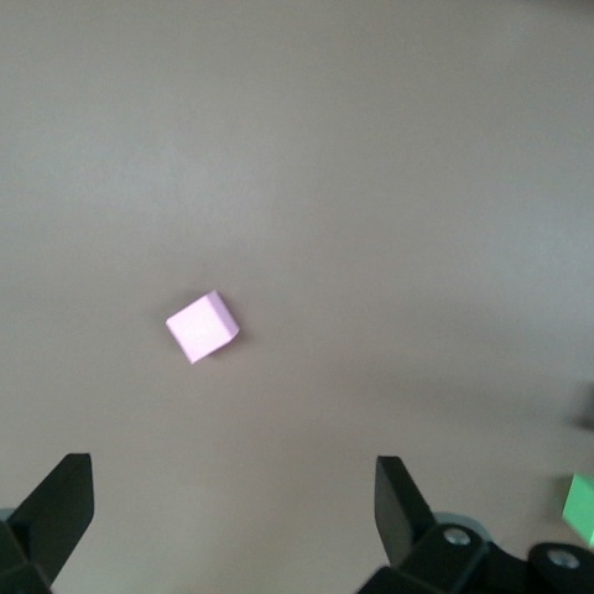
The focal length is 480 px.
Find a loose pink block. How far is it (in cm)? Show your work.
Location: (202, 327)
Edge pixels: (179, 343), (229, 310)
Size in the image = √((229 - 179)² + (343 - 310)²) = 60 px
Actual size ≈ 7.8 cm
Depth = focal length × actual size / size in the image = 480 × 7.8 / 60 = 62.4 cm
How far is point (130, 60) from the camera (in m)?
0.610
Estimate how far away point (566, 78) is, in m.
0.562
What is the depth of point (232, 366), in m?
0.648
